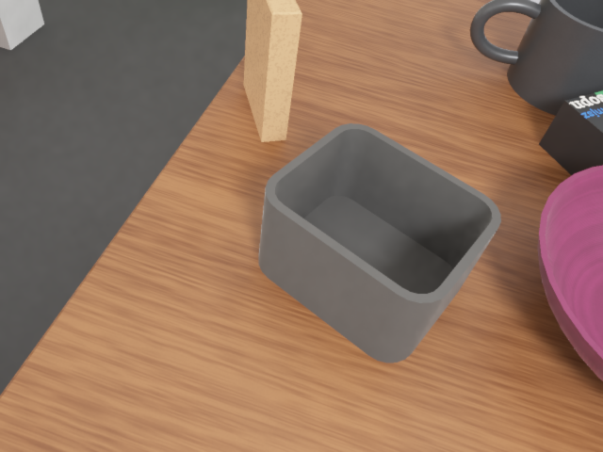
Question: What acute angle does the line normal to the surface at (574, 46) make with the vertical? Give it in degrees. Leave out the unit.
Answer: 90

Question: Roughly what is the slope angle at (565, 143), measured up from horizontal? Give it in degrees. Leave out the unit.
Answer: 90

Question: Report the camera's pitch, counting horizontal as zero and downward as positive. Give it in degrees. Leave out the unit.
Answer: 50

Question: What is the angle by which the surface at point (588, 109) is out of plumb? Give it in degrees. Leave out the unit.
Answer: 90

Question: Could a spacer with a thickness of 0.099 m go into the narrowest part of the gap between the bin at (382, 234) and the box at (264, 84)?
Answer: No.

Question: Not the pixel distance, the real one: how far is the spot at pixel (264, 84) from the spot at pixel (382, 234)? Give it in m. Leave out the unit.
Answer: 0.109

